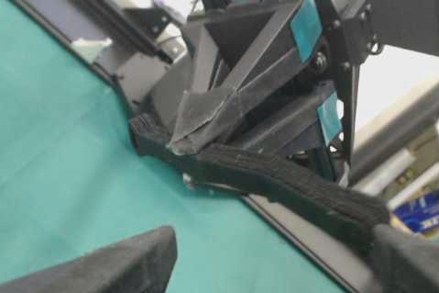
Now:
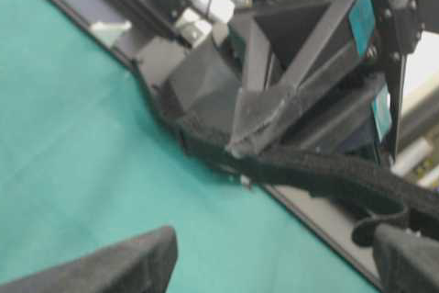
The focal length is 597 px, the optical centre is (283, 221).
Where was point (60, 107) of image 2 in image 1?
[41, 122]
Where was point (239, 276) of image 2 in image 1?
[219, 288]
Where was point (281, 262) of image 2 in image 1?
[261, 273]
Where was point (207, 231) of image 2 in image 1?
[187, 244]
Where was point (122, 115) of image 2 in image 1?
[103, 130]
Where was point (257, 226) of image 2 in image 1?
[237, 238]
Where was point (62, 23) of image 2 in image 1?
[44, 39]
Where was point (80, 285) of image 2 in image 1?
on the gripper
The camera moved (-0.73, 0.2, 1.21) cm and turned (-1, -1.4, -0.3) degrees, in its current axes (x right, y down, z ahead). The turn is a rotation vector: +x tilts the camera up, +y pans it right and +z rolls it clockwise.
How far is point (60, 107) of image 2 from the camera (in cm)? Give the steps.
In image 1: (41, 122)
Lens distortion: small
Without the rotation = (41, 122) rotated by (1, 1.4, 0.3) degrees = (58, 111)
Shift in y = 111 − 107 = 4 px, too small to triangulate
Depth ≈ 53.9 cm
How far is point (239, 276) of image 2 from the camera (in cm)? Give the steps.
In image 1: (219, 288)
Lens distortion: small
Without the rotation = (219, 288) rotated by (1, 1.4, 0.3) degrees = (234, 277)
Shift in x = 234 − 239 = -5 px, too small to triangulate
Depth ≈ 57.8 cm
